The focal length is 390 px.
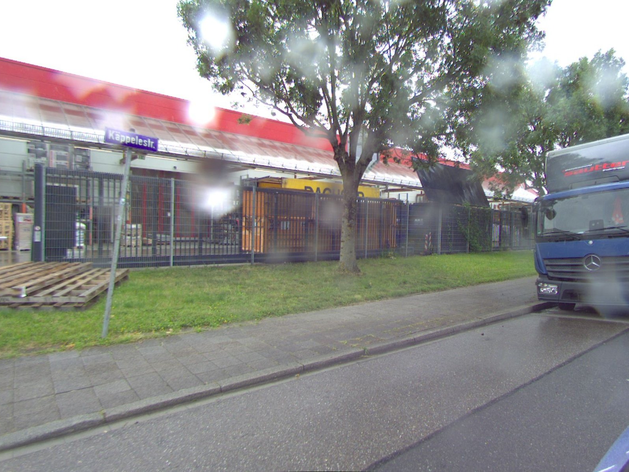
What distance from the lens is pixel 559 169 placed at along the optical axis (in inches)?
320

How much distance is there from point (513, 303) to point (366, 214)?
7835 millimetres

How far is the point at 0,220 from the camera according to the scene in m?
17.6

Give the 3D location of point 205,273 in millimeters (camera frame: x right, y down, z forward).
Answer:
(-2814, 940, 10245)

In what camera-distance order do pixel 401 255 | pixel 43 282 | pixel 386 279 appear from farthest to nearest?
pixel 401 255, pixel 386 279, pixel 43 282

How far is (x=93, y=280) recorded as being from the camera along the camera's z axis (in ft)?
24.8

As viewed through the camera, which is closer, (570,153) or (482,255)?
(570,153)

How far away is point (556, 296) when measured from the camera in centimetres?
758

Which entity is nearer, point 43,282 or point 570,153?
point 43,282

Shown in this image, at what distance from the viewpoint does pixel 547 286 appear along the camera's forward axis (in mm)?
7823

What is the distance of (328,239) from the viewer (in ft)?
50.2

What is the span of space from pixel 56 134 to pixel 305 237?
12319 millimetres

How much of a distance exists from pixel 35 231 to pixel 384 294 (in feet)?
25.9

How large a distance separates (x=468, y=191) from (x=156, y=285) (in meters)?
18.7

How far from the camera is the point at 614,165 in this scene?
23.7 ft

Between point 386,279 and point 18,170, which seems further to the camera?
point 18,170

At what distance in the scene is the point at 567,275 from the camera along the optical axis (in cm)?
745

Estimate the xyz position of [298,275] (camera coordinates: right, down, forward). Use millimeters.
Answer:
(-416, 1015, 10473)

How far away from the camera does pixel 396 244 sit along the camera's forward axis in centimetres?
1721

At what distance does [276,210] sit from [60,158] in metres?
13.3

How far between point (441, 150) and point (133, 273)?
29.3 feet

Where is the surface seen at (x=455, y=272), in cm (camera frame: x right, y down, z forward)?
(459, 115, 1255)

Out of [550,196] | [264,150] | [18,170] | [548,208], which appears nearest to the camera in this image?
[550,196]
